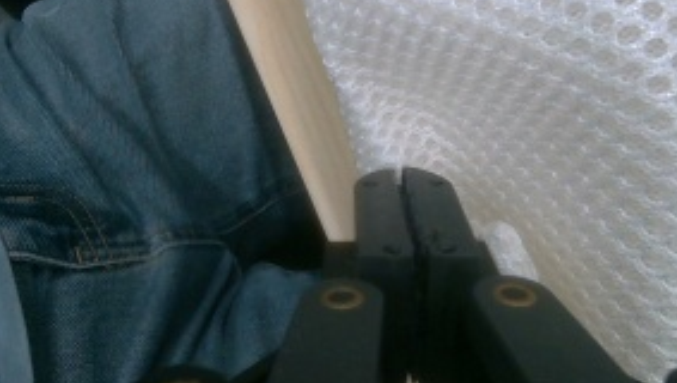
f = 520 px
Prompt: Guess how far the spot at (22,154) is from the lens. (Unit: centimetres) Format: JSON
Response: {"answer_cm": 23.4}

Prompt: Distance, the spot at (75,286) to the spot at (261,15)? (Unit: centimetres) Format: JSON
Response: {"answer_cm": 14.2}

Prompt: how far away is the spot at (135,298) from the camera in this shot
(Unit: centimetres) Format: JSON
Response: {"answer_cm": 22.8}

